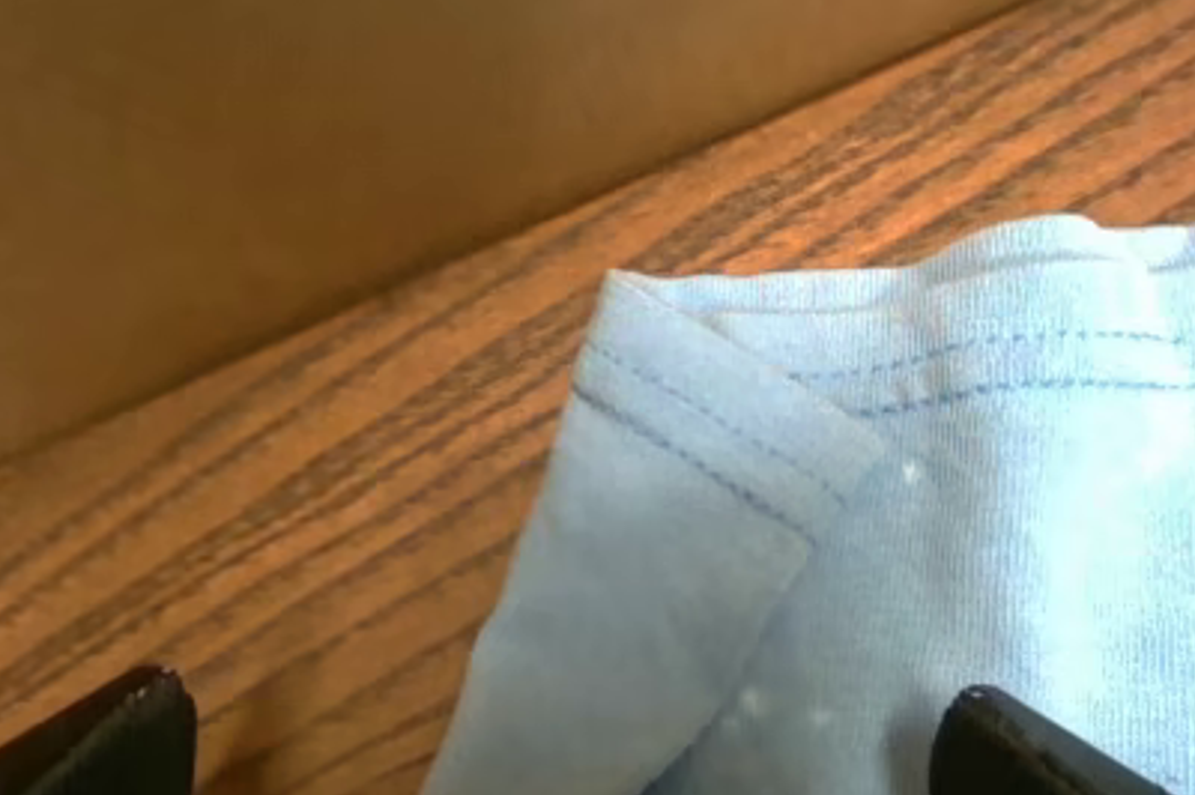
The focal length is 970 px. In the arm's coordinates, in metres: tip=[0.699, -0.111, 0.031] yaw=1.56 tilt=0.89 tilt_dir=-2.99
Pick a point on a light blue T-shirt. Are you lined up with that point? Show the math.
Light blue T-shirt: pixel (1094, 467)
Going straight down, the gripper lands at: (605, 741)
Error right in the picture ≈ 0.062 m
Error up in the picture ≈ 0.031 m
Picture right, in the arm's axes = (cos(yaw), sin(yaw)) = (cos(1.56), sin(1.56)) = (0.011, 1.000)
Picture up, in the arm's axes = (-sin(yaw), cos(yaw)) = (-1.000, 0.011)
Move = error right * picture right + error up * picture up = 0.062 * (0.011, 1.000) + 0.031 * (-1.000, 0.011) = (-0.030, 0.062) m
Goal = tip + move = (0.699, -0.111) + (-0.030, 0.062) = (0.669, -0.049) m
Length of the move = sqrt((-0.030)^2 + 0.062^2) = 0.069 m
Lined up (within 0.02 m)? 0.069 >= 0.02, so no
